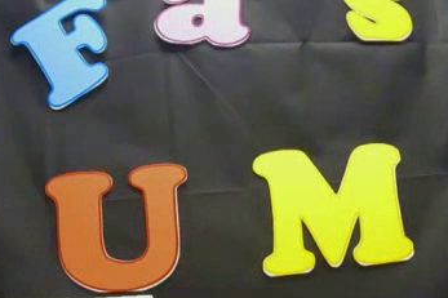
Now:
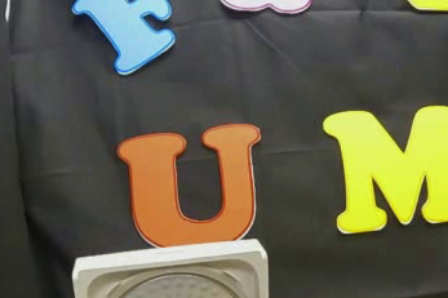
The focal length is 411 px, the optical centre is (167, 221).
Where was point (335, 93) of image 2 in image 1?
[268, 130]
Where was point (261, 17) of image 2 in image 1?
[196, 50]
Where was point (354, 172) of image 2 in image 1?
[283, 213]
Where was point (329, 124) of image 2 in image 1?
[259, 164]
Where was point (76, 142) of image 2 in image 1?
[6, 177]
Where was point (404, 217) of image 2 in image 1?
[334, 259]
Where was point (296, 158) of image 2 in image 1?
[223, 198]
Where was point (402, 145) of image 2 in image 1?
[335, 185]
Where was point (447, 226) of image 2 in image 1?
[380, 268]
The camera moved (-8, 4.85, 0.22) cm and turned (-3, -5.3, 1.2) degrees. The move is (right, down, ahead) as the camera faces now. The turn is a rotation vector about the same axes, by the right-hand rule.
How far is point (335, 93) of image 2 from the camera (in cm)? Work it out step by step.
In image 1: (268, 130)
Lens distortion: too large to triangulate
Depth ≈ 79.5 cm
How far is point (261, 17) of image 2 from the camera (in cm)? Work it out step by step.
In image 1: (196, 50)
Lens distortion: too large to triangulate
Depth ≈ 81.8 cm
